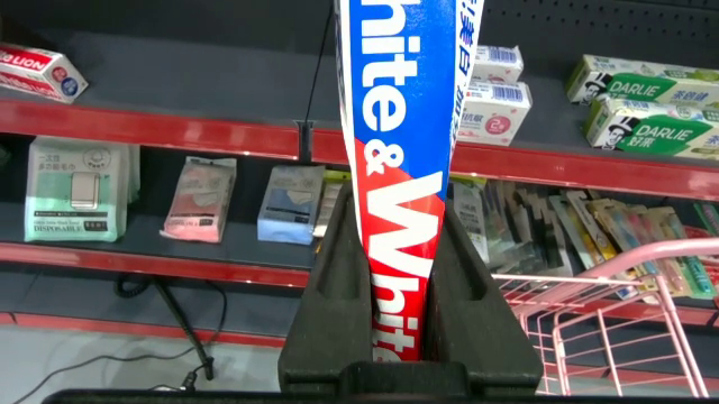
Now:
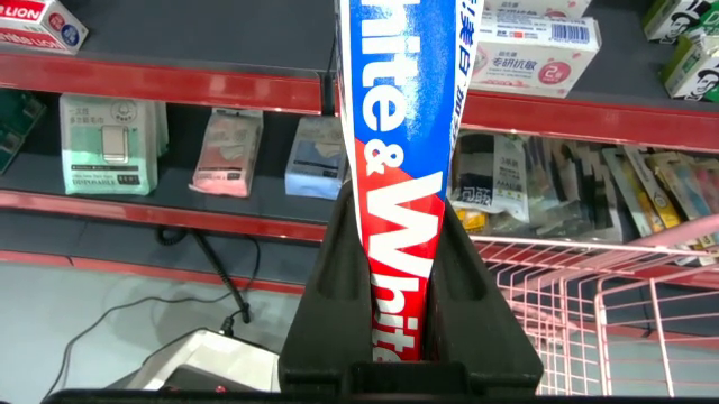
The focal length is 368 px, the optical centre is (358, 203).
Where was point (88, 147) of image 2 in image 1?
[55, 193]
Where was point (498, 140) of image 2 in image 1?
[457, 188]
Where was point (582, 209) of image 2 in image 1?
[535, 249]
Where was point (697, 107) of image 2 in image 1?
[613, 154]
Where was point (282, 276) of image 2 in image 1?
[249, 327]
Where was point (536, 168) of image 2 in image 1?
[492, 214]
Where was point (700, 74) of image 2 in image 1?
[610, 128]
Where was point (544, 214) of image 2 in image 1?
[502, 255]
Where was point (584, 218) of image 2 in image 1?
[538, 257]
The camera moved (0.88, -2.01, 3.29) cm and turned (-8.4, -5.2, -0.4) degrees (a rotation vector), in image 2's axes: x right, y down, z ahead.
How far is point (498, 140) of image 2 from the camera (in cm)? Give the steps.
Match in image 1: (457, 188)
Lens distortion: small
Without the rotation = (457, 188) rotated by (8.4, 5.2, 0.4) degrees = (496, 133)
Parallax in y = 133 - 140 = -7 px, too small to triangulate
Depth ~ 69.1 cm
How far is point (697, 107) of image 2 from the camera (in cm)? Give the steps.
Match in image 1: (613, 154)
Lens distortion: small
Without the rotation = (613, 154) rotated by (8.4, 5.2, 0.4) degrees = (676, 94)
Parallax in x = 676 - 697 = -21 px
Pixels from centre = 676 - 358 = 318 px
Depth = (focal length * move right - pixels from centre * move ahead) / parallax = (368 * 0.88 - 318 * 3.29) / (-21) = (323.84 - 1046.22) / (-21) = -722.38 / (-21) = 34.4 cm
